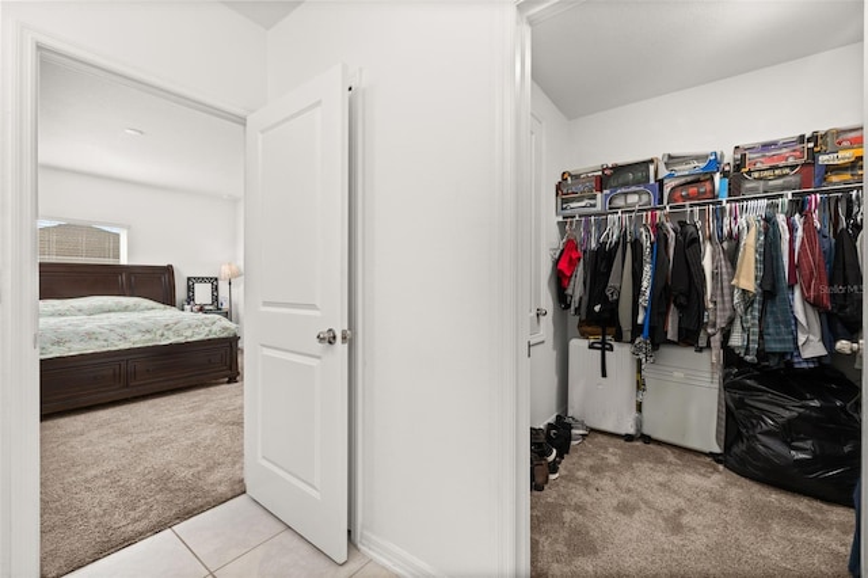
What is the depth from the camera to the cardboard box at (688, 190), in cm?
260.3
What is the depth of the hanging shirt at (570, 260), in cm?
299.0
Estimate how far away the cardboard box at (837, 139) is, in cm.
211.9
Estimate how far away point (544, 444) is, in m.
2.264
